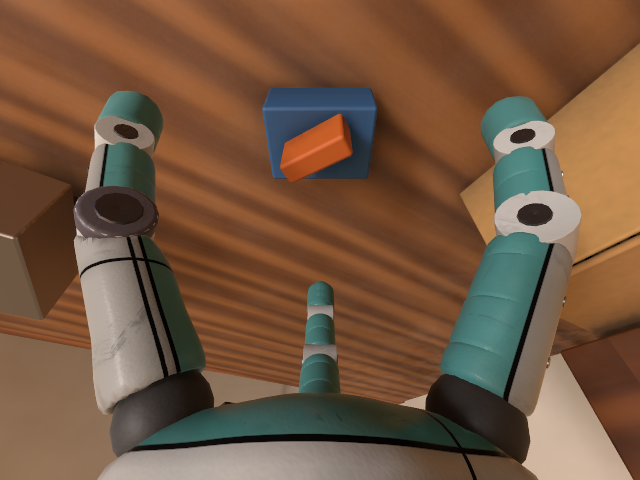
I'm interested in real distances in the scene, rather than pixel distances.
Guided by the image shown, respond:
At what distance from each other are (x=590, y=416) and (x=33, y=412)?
6.037 ft

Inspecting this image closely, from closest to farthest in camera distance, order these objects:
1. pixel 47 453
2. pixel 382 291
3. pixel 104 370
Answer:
pixel 104 370 → pixel 382 291 → pixel 47 453

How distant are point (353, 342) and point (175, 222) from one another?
307mm

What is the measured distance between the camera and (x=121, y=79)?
6.31 inches

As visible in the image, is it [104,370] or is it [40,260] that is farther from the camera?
[40,260]

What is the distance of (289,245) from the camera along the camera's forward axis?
263 mm

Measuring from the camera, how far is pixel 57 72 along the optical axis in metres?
0.158

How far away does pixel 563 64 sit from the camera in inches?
5.97

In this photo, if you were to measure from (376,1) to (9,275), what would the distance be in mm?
272

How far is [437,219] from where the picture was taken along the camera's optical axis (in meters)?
0.236

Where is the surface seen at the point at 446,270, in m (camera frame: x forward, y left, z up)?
(0.288, -0.132, -0.032)

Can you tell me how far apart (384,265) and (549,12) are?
207 millimetres

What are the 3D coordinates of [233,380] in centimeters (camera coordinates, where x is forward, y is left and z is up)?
(158.9, 49.7, -80.7)

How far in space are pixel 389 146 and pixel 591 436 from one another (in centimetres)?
71.6

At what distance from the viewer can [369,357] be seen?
18.42 inches

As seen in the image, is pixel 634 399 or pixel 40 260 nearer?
pixel 634 399

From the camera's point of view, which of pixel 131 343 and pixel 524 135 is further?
pixel 524 135

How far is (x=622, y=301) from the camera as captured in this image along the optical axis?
152 mm

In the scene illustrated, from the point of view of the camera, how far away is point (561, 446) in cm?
55.1

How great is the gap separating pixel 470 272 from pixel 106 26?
33.8 centimetres

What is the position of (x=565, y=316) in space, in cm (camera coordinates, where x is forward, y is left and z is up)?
(16.5, -14.7, -4.6)

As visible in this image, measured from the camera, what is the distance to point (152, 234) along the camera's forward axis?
0.064m

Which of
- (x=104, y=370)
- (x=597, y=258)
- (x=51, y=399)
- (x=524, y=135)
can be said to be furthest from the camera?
(x=51, y=399)
